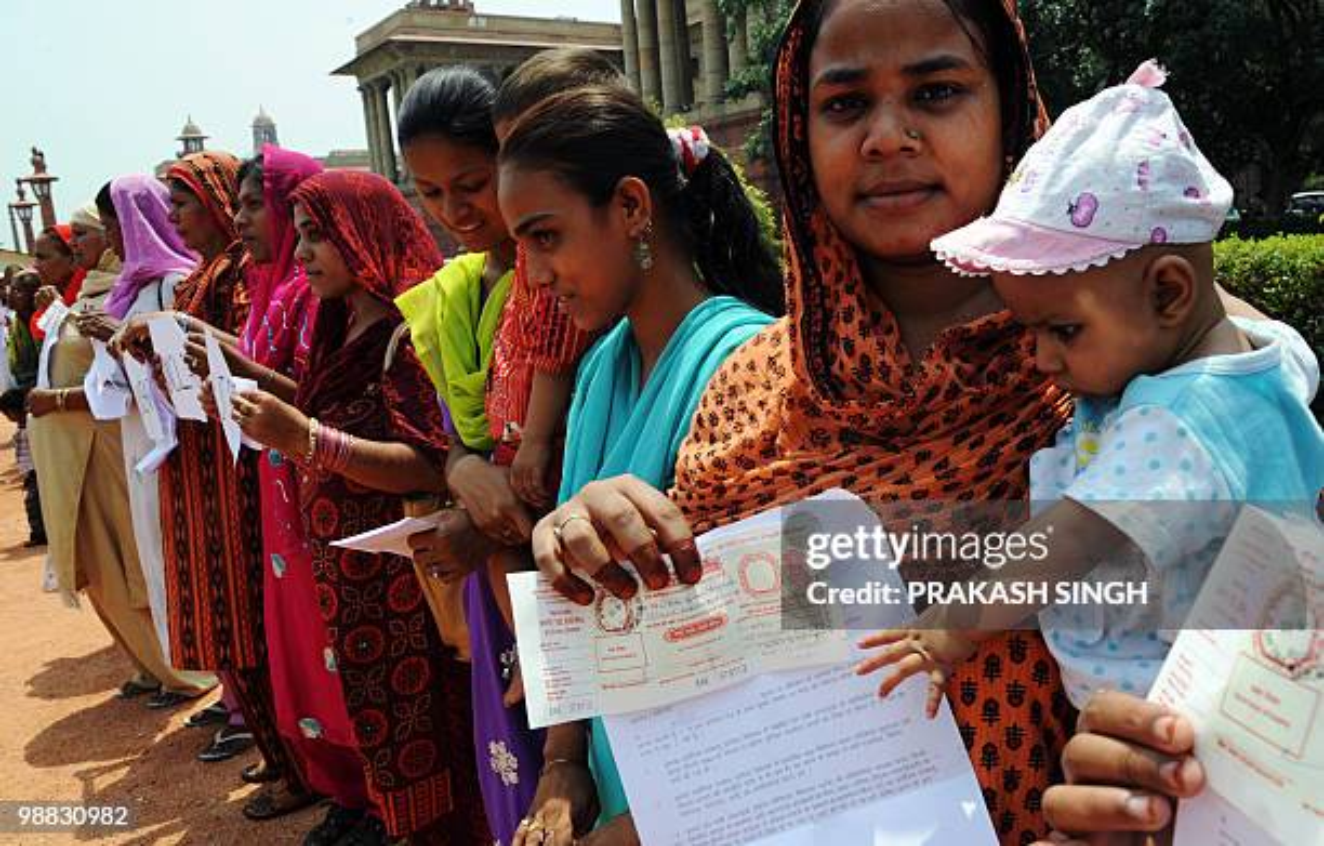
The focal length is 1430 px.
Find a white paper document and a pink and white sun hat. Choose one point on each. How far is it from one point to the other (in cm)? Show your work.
White paper document: at (669, 630), depth ≈ 92.8 cm
Pink and white sun hat: at (1097, 189), depth ≈ 90.1 cm
Gap across the image ≈ 38.9 cm
Depth gap = 92.8 - 90.1 = 2.7 cm
Straight-line distance = √(gap across the image² + depth gap²) = √(38.9² + 2.7²) = 39.0 cm
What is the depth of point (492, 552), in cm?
138.5
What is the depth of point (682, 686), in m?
0.917
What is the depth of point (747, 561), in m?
0.924
